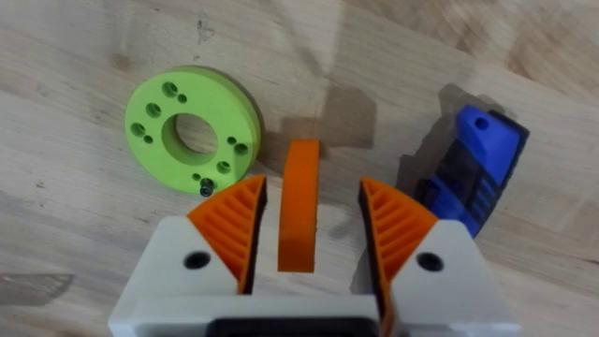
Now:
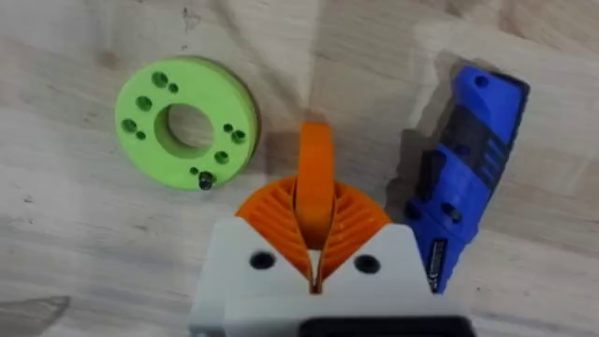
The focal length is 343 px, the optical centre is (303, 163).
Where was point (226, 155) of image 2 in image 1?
[227, 165]
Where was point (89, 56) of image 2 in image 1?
[104, 58]
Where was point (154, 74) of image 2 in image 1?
[165, 84]
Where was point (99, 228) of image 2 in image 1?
[104, 217]
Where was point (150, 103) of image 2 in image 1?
[159, 110]
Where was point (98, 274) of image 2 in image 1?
[101, 258]
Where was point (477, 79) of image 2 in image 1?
[478, 120]
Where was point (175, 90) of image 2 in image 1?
[184, 100]
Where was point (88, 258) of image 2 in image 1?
[92, 242]
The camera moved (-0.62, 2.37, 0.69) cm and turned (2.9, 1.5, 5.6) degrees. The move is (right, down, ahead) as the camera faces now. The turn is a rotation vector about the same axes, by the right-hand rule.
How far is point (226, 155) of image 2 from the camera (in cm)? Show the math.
In image 1: (227, 165)
Lens distortion: small
Corrected for the turn = (227, 165) rotated by (-2.9, -1.5, -5.6) degrees = (219, 190)
Disparity in y = 190 - 155 = 35 px
Pixels from centre = 190 - 163 = 27 px
Depth = (focal length * move down - pixels from centre * move ahead) / disparity = (343 * 2.37 - 27 * 0.69) / 35 = (812.91 - 18.63) / 35 = 794.28 / 35 = 22.7 cm
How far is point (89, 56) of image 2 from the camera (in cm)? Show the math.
In image 1: (104, 58)
Lens distortion: small
Corrected for the turn = (104, 58) rotated by (-2.9, -1.5, -5.6) degrees = (86, 95)
Disparity in y = 95 - 56 = 39 px
Pixels from centre = 95 - 163 = -68 px
Depth = (focal length * move down - pixels from centre * move ahead) / disparity = (343 * 2.37 - (-68) * 0.69) / 39 = (812.91 - (-46.92)) / 39 = 859.83 / 39 = 22.0 cm
